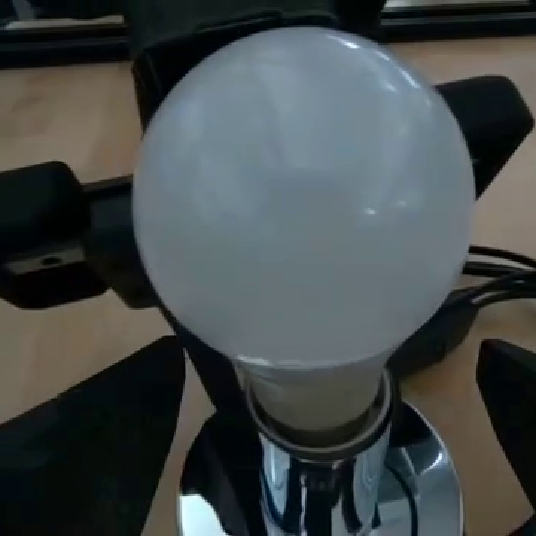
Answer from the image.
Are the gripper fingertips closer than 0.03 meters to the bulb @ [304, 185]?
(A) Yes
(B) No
(B)

